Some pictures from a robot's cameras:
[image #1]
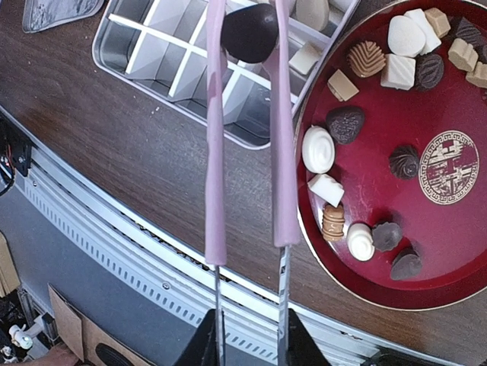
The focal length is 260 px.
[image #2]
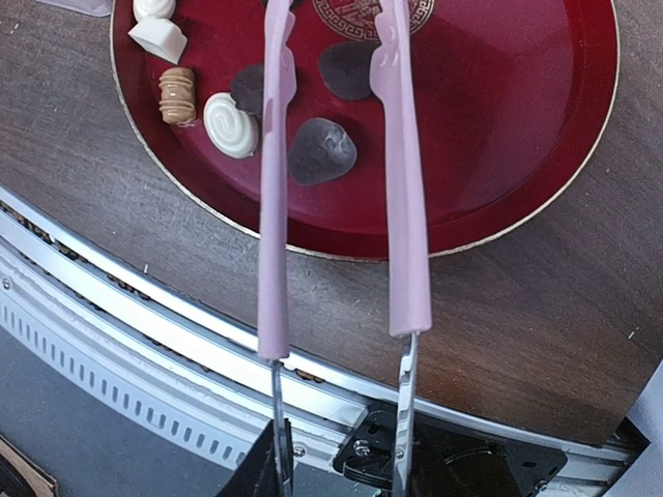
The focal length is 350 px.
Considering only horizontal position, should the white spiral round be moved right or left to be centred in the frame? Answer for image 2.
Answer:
right
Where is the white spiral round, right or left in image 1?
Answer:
right
